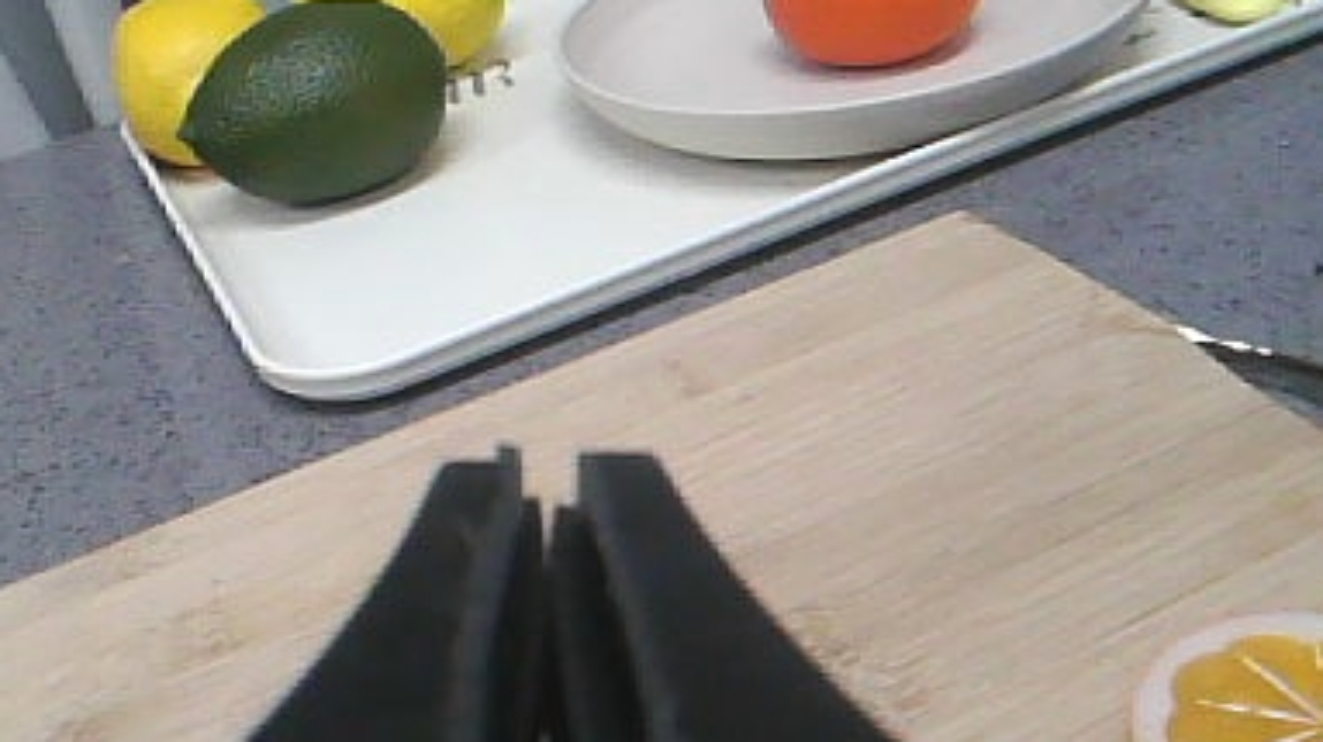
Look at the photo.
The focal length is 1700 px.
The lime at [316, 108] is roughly 7.8 centimeters across.
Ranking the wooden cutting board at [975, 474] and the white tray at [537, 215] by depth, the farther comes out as the white tray.
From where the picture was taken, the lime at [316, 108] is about 53.4 centimeters away.
